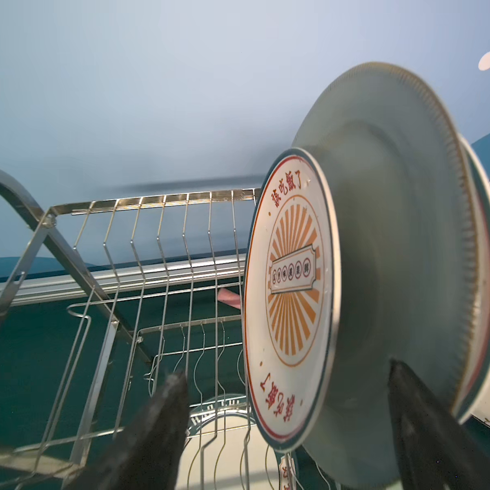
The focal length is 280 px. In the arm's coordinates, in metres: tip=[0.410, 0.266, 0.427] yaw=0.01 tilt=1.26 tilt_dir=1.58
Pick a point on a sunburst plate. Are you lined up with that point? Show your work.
Sunburst plate: at (289, 288)
Where the gripper would land if lowered vertically: (277, 433)
Offset right in the image ≈ 0.008 m
Offset up in the image ≈ 0.065 m
Image right, in the arm's axes = (cos(yaw), sin(yaw)) = (cos(0.01), sin(0.01)) = (1.000, 0.010)
Image up, in the arm's axes = (-sin(yaw), cos(yaw)) = (-0.010, 1.000)
Move = offset right × image right + offset up × image up = 0.008 × (1.000, 0.010) + 0.065 × (-0.010, 1.000) = (0.007, 0.065) m
Goal = tip + move = (0.410, 0.266) + (0.007, 0.065) = (0.417, 0.331) m
Length of the move = √(0.007² + 0.065²) = 0.065 m
Lined up (within 0.02 m)? 0.065 ≥ 0.02, so no
